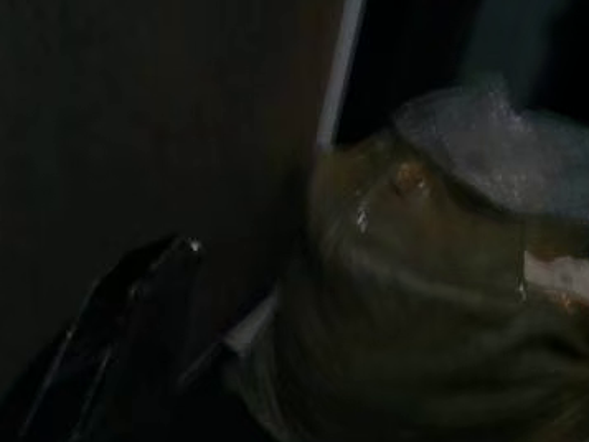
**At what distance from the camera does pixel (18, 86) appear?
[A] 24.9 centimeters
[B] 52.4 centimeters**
B

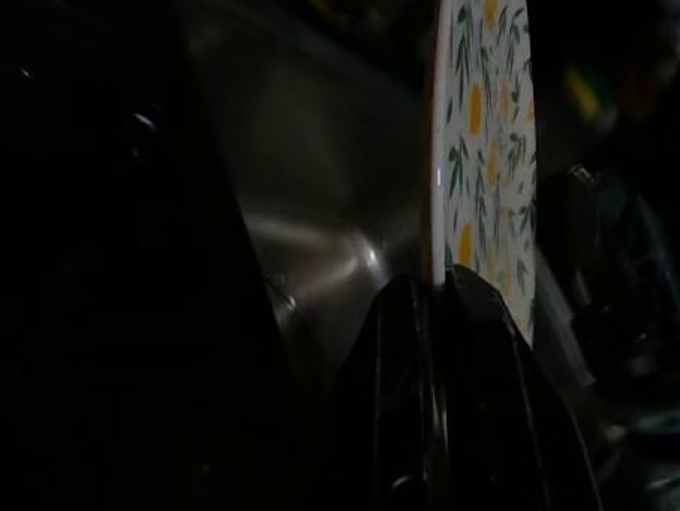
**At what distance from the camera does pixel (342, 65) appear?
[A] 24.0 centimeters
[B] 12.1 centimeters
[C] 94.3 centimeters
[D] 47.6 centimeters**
D

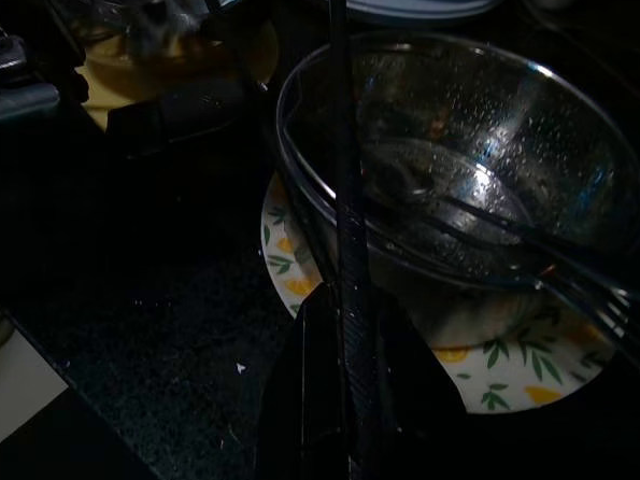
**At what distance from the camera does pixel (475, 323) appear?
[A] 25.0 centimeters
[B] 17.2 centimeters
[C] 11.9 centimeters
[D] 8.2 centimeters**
B

